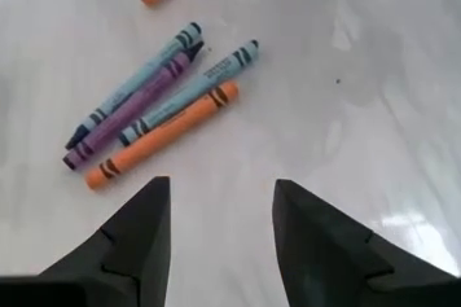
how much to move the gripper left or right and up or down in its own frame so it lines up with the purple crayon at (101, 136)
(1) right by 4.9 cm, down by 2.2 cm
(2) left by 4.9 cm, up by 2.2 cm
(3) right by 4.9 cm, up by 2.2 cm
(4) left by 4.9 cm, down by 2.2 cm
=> (4) left by 4.9 cm, down by 2.2 cm
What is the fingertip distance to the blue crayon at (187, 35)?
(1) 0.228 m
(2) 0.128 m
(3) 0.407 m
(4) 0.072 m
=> (2) 0.128 m
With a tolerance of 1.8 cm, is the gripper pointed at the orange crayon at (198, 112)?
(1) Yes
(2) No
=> (1) Yes
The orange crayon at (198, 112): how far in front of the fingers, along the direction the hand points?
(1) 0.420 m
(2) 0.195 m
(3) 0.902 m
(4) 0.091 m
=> (4) 0.091 m
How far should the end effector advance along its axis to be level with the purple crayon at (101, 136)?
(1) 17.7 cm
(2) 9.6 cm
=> (2) 9.6 cm
